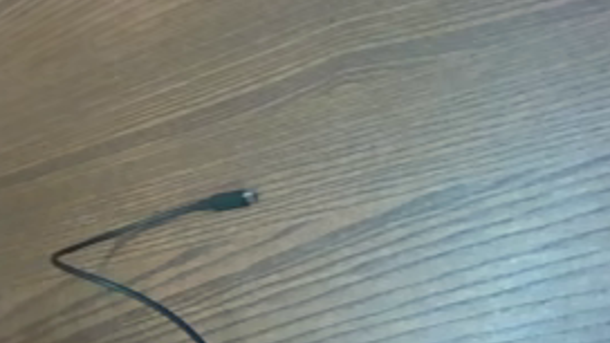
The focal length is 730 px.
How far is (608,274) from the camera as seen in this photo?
0.395 m

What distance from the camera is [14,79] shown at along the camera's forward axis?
1.882 feet

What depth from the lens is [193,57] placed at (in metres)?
0.520

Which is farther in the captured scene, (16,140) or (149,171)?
(16,140)

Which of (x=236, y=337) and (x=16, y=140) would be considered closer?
(x=236, y=337)

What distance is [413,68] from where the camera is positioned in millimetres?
462

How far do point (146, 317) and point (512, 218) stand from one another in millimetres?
243

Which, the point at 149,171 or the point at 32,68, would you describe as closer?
the point at 149,171

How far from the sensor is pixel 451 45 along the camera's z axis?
18.01 inches

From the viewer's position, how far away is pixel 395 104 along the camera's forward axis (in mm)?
460

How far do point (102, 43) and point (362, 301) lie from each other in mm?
280

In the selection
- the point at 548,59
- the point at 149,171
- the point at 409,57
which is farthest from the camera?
the point at 149,171

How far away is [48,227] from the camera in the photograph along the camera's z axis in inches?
20.77

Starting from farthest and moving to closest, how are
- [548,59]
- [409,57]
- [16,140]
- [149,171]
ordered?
[16,140] → [149,171] → [409,57] → [548,59]

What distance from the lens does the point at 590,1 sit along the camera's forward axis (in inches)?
17.18

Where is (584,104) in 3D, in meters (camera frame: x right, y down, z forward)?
(0.154, -0.036, 0.422)

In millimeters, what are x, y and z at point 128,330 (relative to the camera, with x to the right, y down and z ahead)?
(-120, 109, 482)

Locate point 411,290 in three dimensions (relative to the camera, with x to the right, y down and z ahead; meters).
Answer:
(0.062, 0.070, 0.427)

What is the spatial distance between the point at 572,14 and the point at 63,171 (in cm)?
35.6

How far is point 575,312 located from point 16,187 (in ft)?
1.317

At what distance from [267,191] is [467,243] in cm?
13.1

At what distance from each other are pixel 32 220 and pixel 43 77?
11.3cm

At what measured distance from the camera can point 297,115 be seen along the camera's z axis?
0.481 meters
